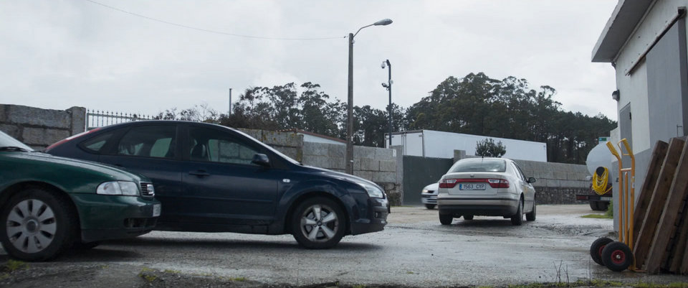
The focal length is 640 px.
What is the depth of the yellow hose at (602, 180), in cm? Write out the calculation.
Opposite edges: (601, 166), (601, 195)
Physical span ≈ 37.3 cm
Span in the image = 195 − 166 = 29 px
Depth = focal length × physical span / span in the image = 640 × 37.3 / 29 = 823.2 cm
